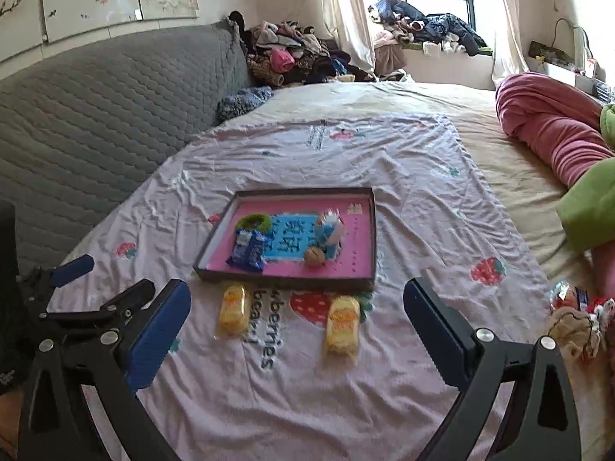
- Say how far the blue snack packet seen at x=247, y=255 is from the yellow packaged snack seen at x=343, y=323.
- 8.1 inches
